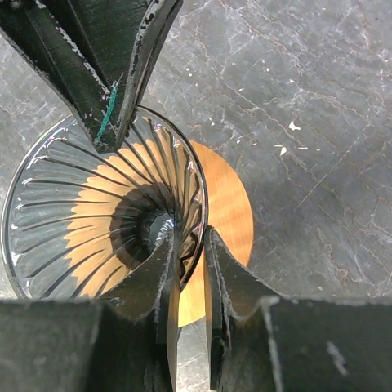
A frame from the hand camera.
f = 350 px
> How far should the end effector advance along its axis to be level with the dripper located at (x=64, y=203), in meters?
0.040 m
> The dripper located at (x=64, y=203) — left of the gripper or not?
yes
